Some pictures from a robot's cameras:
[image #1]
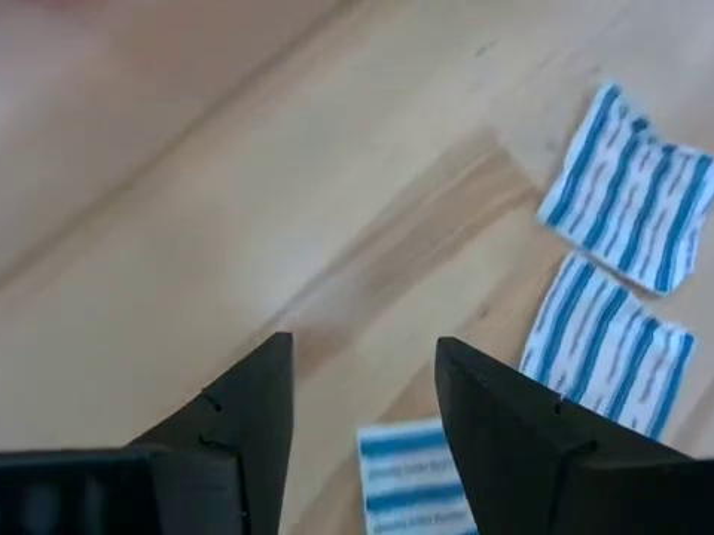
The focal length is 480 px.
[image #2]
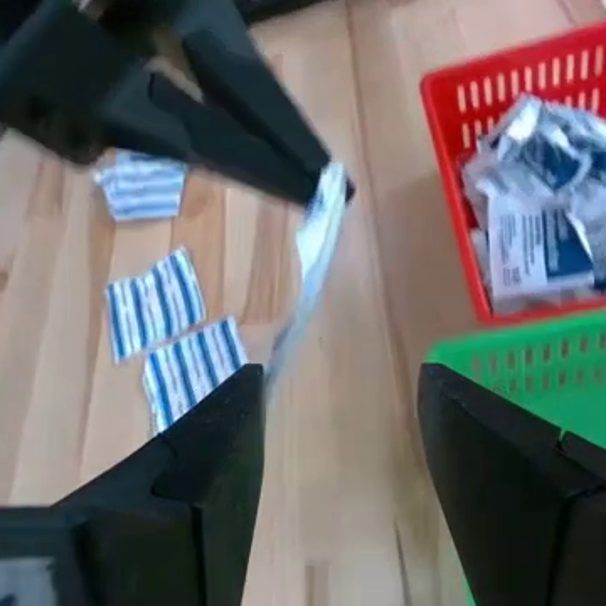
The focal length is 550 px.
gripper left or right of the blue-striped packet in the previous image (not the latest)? Left.
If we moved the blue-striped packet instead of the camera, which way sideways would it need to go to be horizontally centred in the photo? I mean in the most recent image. Right.
